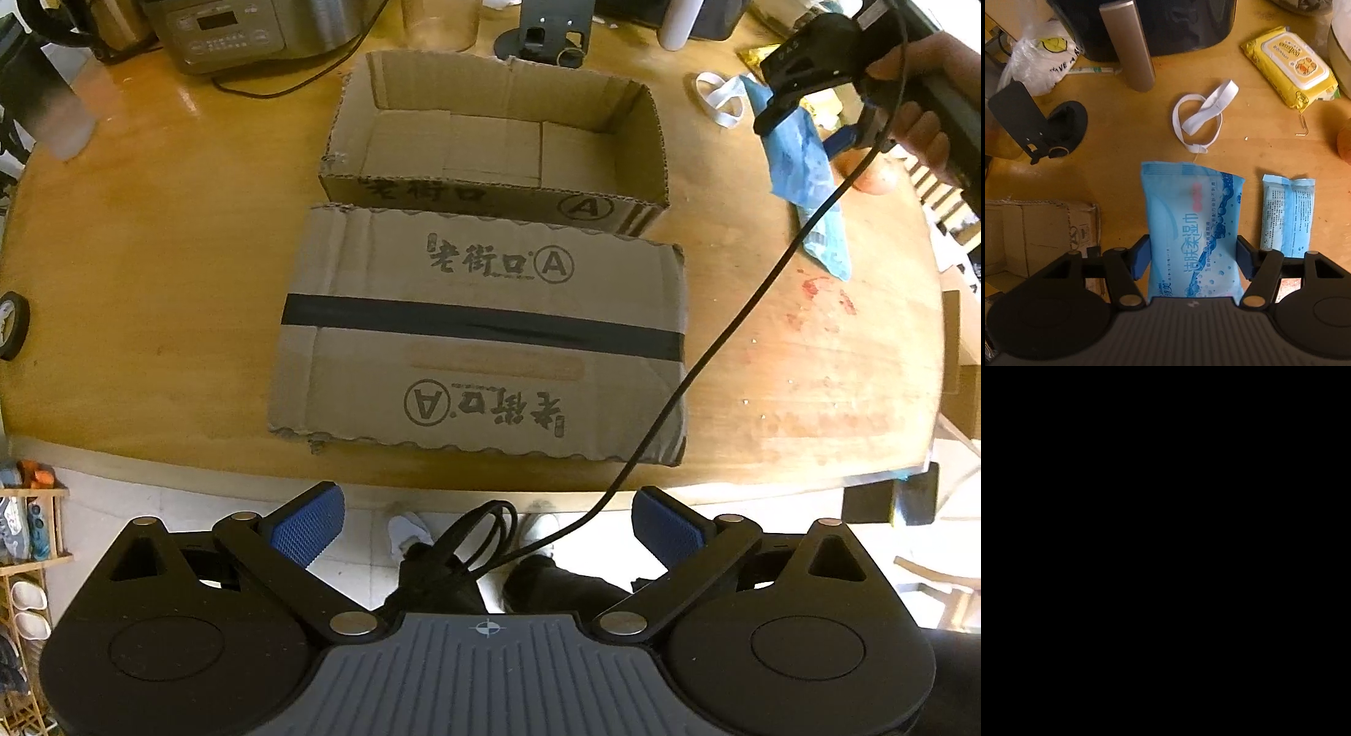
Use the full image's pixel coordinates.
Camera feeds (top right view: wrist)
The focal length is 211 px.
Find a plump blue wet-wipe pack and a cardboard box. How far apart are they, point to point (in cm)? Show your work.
Plump blue wet-wipe pack: at (1193, 224), depth ≈ 13.0 cm
Cardboard box: at (1034, 232), depth ≈ 25.3 cm
Offset in the image plane ≈ 25.0 cm
Depth offset = 25.3 − 13.0 = 12.3 cm
Straight-line distance = √(offset in the image plane² + depth offset²) = √(25.0² + 12.3²) = 27.9 cm
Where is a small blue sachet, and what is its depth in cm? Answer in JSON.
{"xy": [1287, 212], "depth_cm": 22.8}
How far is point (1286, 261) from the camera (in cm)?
8.2
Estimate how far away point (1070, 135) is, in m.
0.261
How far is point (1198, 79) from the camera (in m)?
0.266
